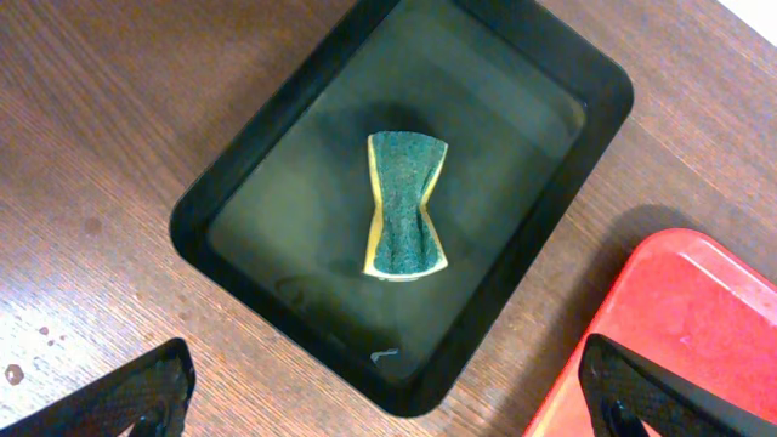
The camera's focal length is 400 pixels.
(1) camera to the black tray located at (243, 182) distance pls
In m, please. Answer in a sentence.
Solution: Its depth is about 0.263 metres.
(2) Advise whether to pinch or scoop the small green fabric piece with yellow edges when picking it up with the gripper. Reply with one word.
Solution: Pinch
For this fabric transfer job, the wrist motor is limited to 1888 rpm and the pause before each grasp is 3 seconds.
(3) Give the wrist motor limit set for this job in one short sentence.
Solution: The wrist motor is limited to 1888 rpm.
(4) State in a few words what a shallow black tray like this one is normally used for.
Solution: Holding or carrying small items
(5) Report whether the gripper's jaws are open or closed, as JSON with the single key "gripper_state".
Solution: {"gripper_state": "open"}
